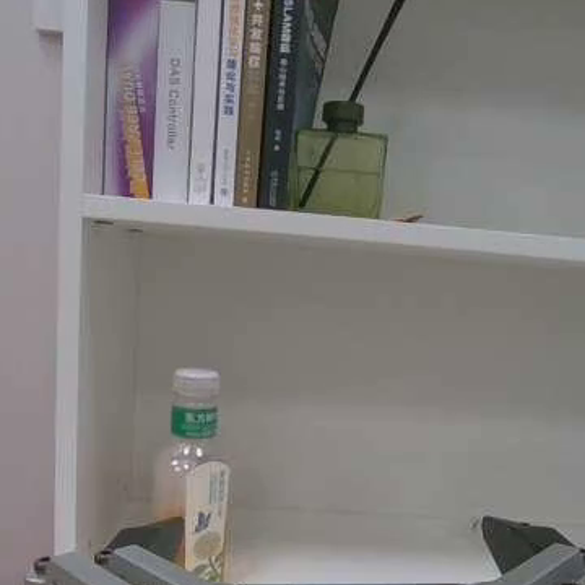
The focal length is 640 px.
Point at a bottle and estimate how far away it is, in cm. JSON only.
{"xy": [195, 385], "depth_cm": 55.3}
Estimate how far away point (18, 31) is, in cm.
70.5
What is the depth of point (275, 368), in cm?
77.9
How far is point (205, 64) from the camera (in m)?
0.543
